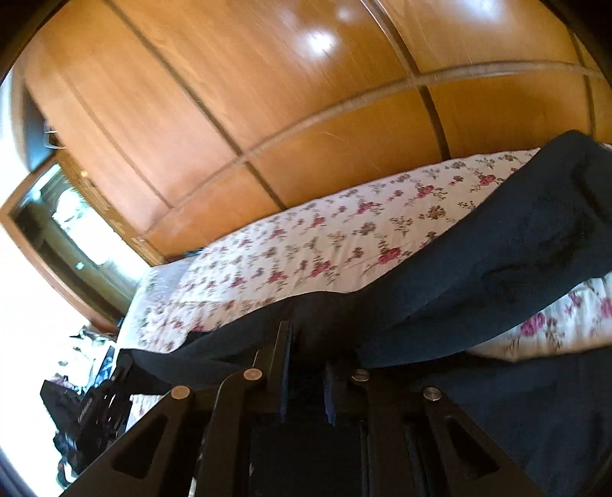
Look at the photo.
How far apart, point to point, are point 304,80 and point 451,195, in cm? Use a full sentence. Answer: The actual distance between point 304,80 and point 451,195 is close to 29.4 centimeters.
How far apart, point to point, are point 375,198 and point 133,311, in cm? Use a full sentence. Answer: The actual distance between point 375,198 and point 133,311 is close to 88.8 centimeters.
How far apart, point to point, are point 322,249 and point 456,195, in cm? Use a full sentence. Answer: The actual distance between point 322,249 and point 456,195 is close to 21.2 centimeters.
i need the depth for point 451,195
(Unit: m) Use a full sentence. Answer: From the lens, point 451,195 is about 0.264 meters away.
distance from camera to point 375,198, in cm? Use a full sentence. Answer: The estimated depth of point 375,198 from the camera is 35.8 centimeters.
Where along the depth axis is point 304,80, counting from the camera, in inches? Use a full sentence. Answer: The estimated depth of point 304,80 from the camera is 11.9 inches.
